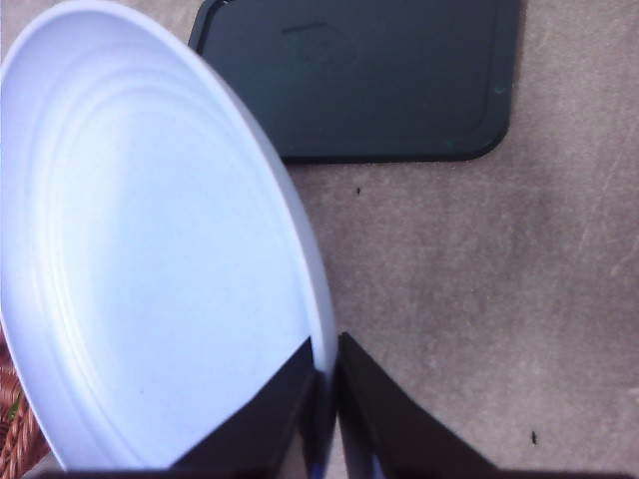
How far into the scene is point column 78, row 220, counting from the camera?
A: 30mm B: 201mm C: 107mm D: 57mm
B: 201mm
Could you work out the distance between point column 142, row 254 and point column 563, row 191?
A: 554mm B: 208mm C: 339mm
B: 208mm
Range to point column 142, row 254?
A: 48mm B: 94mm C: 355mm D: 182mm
D: 182mm
